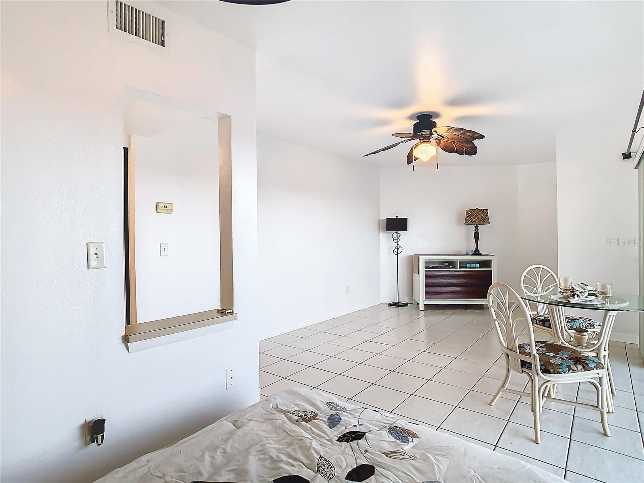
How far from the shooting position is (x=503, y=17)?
2037 mm

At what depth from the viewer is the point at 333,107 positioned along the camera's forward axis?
3514 millimetres

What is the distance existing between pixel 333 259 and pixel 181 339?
375cm

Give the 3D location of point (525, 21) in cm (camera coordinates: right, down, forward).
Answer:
(112, -121, 208)

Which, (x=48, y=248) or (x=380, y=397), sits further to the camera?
(x=380, y=397)

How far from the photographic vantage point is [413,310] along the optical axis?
612 centimetres

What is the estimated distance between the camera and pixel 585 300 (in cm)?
256

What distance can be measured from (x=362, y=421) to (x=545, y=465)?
1.25 m

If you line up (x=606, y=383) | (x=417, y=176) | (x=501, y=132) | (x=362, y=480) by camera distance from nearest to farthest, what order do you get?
(x=362, y=480), (x=606, y=383), (x=501, y=132), (x=417, y=176)

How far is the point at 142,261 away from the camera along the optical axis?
3.20 metres

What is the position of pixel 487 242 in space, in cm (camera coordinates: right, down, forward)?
(291, 2, 664)

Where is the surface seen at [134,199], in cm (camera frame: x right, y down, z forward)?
(-158, -36, 318)

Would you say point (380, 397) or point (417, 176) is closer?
point (380, 397)

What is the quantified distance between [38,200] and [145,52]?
877 mm

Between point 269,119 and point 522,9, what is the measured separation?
248cm

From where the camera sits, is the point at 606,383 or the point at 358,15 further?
the point at 606,383

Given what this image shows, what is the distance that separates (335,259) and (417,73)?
130 inches

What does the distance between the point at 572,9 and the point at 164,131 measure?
119 inches

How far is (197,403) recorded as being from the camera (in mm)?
2043

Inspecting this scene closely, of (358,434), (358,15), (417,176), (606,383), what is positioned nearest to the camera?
(358,434)

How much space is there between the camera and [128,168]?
131 inches

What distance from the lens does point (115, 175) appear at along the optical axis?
172 centimetres

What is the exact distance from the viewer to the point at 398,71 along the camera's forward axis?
2.70m
